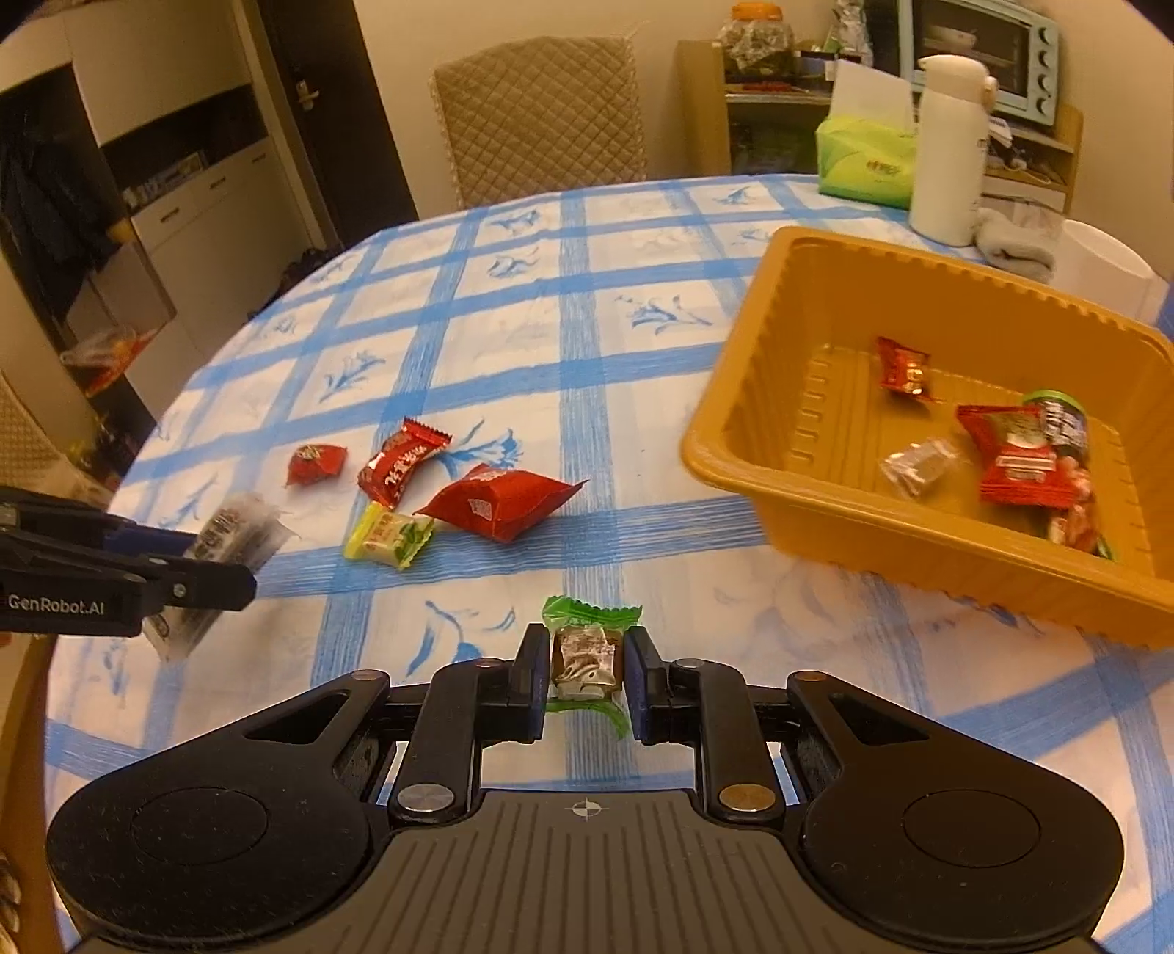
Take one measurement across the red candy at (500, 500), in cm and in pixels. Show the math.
Physical size ~ 2.9 cm
Endpoints: (494, 538), (505, 470)
Size in pixels = sqrt((505 - 494)**2 + (538 - 470)**2) = 69 px
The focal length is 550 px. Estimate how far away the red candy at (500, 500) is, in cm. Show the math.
Depth = focal length * physical size / size in pixels = 550 * 2.9 / 69 = 23.1 cm
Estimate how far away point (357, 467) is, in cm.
29.8
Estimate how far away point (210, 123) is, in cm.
173.9
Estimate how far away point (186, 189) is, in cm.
158.8
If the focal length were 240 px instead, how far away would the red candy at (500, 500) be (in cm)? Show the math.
Depth = focal length * physical size / size in pixels = 240 * 2.9 / 69 = 10.1 cm
